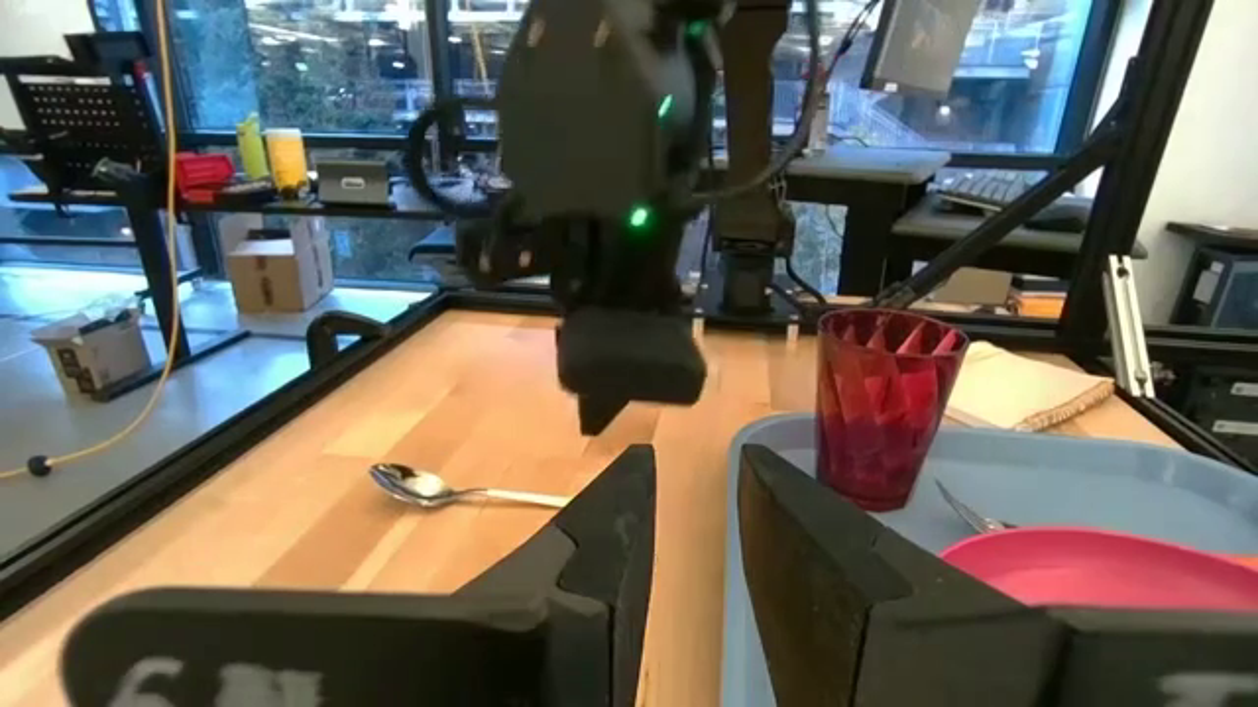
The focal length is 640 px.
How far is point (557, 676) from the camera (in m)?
0.04
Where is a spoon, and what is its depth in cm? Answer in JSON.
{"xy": [417, 488], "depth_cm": 41.6}
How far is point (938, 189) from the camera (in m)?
1.19
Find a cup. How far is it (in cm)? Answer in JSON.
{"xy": [885, 431], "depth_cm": 38.7}
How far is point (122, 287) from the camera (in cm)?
343.0
